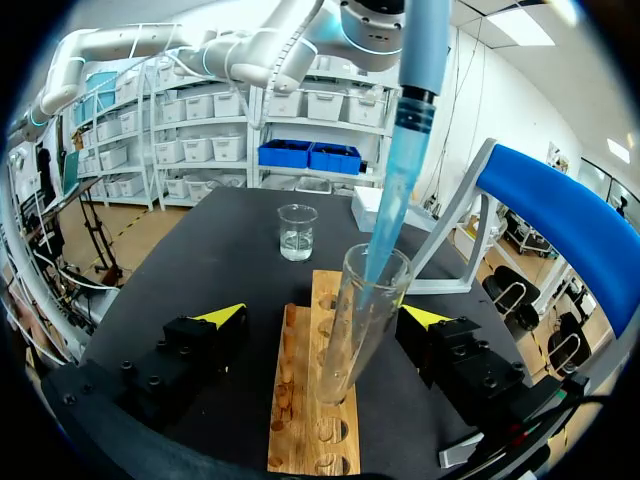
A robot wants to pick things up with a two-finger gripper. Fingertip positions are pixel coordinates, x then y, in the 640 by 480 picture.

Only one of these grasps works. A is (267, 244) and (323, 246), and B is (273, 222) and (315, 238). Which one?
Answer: B

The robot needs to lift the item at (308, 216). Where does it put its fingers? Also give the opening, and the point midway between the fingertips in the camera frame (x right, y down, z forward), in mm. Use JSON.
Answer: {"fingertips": [[271, 227], [321, 229]], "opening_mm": 86, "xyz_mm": [-48, -10, 362]}

